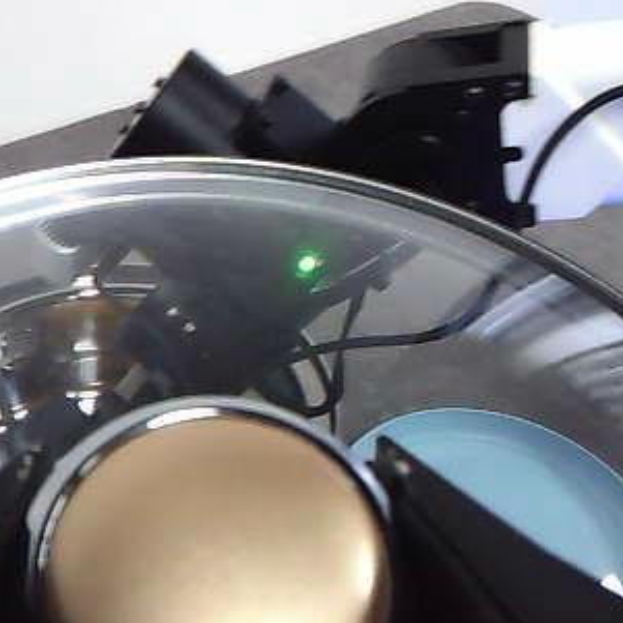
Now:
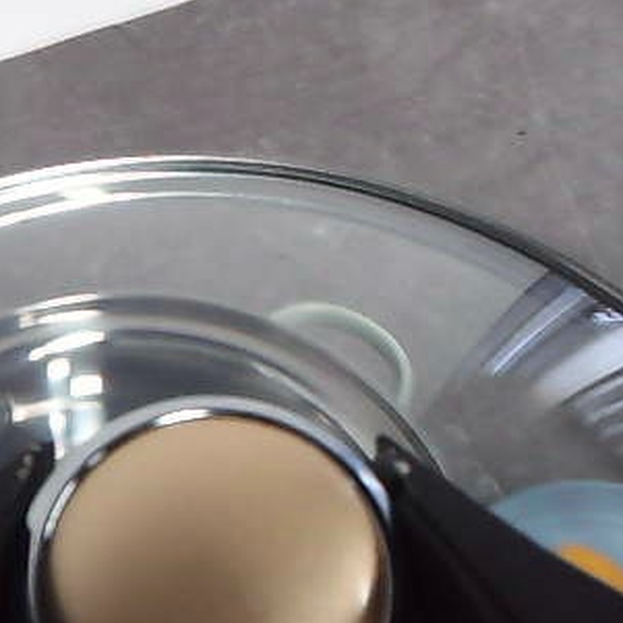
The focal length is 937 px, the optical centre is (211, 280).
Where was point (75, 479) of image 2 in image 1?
moved
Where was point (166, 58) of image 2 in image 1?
hidden
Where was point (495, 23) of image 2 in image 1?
hidden
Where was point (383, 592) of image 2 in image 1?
on the gripper
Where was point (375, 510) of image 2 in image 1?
on the gripper
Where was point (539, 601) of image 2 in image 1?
on the gripper
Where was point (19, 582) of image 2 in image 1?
on the gripper
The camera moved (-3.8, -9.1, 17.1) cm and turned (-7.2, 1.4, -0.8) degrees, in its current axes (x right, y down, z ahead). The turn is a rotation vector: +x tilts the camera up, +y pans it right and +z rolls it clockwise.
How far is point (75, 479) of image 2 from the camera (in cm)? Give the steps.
Same point in image 1: it moved, so can't triangulate
Depth ~ 10.5 cm
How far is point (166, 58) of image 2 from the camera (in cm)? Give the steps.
Same point in image 1: hidden, so can't triangulate
Depth ~ 76.9 cm
